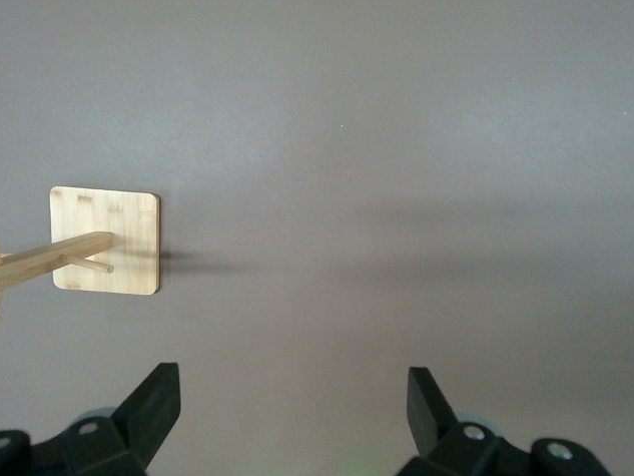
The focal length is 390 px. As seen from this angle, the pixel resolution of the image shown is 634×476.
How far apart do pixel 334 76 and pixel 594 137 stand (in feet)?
1.35

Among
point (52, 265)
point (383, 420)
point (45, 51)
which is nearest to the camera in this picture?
point (52, 265)

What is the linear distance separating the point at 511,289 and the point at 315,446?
0.43 meters

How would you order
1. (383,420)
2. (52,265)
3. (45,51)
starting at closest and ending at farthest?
(52,265)
(45,51)
(383,420)

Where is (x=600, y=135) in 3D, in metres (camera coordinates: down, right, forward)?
(-0.157, 0.436, 0.591)

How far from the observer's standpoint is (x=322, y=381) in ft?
2.13

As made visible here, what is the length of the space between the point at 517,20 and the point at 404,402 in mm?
622

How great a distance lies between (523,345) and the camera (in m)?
0.65

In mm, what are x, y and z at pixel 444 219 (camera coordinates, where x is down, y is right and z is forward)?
(-28, 200, 609)

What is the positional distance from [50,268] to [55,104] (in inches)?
10.95

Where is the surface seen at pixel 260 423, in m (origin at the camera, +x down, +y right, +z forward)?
(0.318, -0.096, 0.661)

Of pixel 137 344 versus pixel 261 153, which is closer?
pixel 261 153

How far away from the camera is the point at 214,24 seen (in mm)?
555

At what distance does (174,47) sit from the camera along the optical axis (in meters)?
0.56

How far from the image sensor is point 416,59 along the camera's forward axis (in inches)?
22.38

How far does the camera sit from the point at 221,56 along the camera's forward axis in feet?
1.85

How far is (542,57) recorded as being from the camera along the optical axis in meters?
0.57

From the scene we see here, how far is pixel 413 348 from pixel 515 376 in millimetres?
187

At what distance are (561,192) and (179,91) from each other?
60.4 cm

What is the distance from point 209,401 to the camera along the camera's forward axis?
653 mm

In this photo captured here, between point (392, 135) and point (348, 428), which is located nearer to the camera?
point (392, 135)

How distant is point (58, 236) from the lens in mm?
593

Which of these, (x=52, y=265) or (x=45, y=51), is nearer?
(x=52, y=265)
